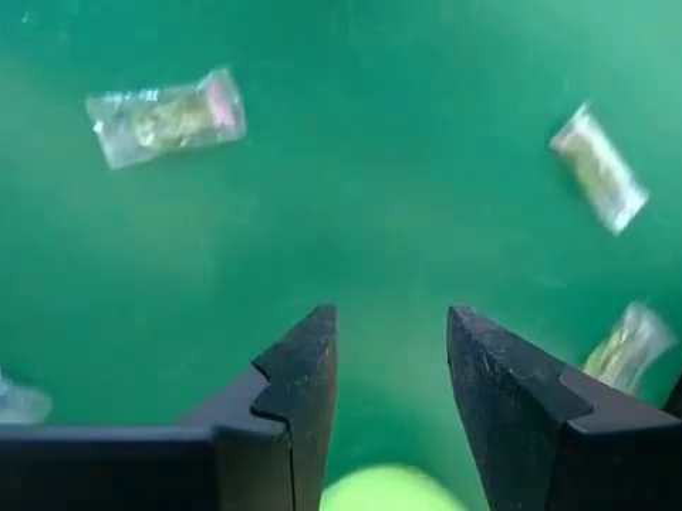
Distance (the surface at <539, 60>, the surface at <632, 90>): 0.068 metres
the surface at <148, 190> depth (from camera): 0.264 metres
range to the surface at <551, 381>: 0.068 metres
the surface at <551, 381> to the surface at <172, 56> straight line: 0.268 metres
